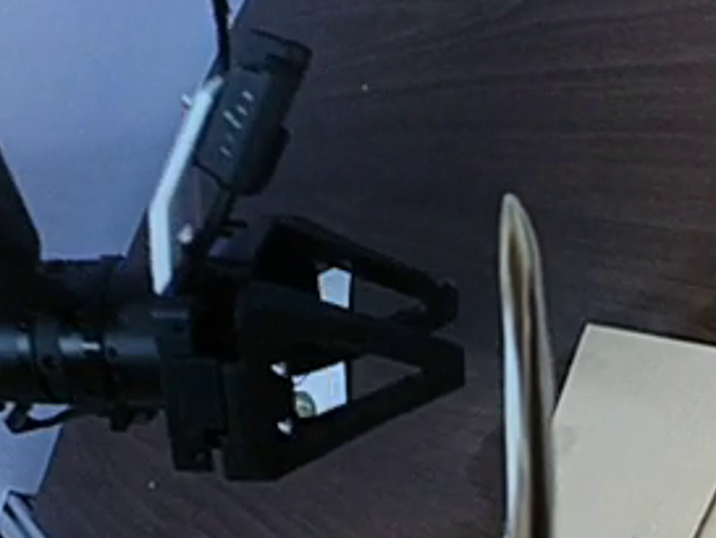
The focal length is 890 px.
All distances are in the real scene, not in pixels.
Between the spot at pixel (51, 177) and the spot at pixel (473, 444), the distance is 55.1 centimetres.
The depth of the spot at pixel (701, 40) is 39.5 centimetres.
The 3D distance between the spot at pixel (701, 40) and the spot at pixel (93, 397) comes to 31.5 centimetres.
